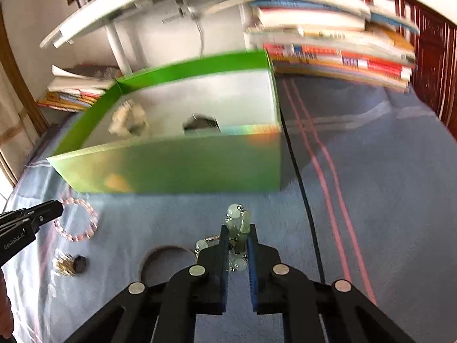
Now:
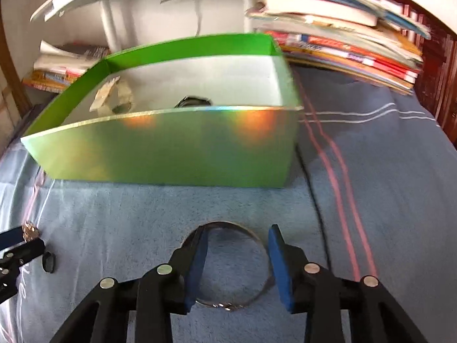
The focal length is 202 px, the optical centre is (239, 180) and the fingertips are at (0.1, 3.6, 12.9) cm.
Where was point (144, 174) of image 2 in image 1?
[160, 186]
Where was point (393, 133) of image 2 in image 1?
[387, 134]
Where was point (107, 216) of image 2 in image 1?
[130, 224]
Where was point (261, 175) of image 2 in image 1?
[258, 182]
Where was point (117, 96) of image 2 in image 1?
[132, 118]
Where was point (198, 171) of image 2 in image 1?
[206, 181]
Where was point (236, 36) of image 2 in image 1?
[235, 55]
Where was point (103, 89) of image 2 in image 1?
[119, 112]
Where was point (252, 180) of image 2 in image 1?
[251, 187]
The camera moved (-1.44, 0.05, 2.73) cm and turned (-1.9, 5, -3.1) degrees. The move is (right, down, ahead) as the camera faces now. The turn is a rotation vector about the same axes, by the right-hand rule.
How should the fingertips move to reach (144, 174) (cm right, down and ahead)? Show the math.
Match in image 1: (160, 186)
Lens distortion: small
Without the rotation = (160, 186) rotated by (1.9, -5, 3.1) degrees = (139, 174)
Parallax in x = 139 - 144 = -5 px, too small to triangulate
Estimated depth ≈ 15.0 cm
Right of the camera ≈ -7.7 cm
Down from the camera ≈ -0.5 cm
From the fingertips = (right, down, depth) - fingertips = (-7.7, -0.5, 15.0) - (0.1, 3.6, 12.9) = (-7.8, -4.1, 2.1) cm
Between the fingers? no
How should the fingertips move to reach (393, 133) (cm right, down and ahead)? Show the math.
Match in image 1: (387, 134)
Lens distortion: too large to triangulate
Estimated depth ≈ 18.7 cm
Right of the camera ≈ 18.7 cm
Down from the camera ≈ -5.7 cm
From the fingertips = (right, down, depth) - fingertips = (18.7, -5.7, 18.7) - (0.1, 3.6, 12.9) = (18.6, -9.3, 5.8) cm
Between the fingers? no
